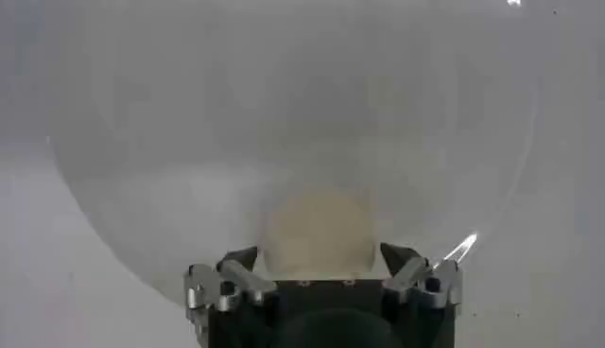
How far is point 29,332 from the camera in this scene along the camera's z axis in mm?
217

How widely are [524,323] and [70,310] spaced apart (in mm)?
361

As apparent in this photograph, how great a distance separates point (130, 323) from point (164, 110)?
0.16 m

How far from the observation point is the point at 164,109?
0.649 ft

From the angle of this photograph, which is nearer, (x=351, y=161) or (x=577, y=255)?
(x=351, y=161)

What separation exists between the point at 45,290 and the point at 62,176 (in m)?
0.09

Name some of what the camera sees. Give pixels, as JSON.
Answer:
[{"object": "baozi", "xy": [318, 232]}]

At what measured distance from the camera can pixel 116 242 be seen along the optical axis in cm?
20.3

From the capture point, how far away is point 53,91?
0.18 m

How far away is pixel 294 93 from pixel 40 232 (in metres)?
0.20

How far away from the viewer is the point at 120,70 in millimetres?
186

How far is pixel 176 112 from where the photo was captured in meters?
0.20

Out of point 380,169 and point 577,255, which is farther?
point 577,255

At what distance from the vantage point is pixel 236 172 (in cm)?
21.1

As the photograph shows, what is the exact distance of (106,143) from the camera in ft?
0.63

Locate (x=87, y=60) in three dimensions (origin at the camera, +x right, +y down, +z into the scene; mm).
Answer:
(-127, -69, 178)

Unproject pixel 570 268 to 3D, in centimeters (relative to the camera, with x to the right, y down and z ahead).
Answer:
(22.7, 7.6, 26.0)

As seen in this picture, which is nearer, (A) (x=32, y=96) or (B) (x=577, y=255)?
(A) (x=32, y=96)
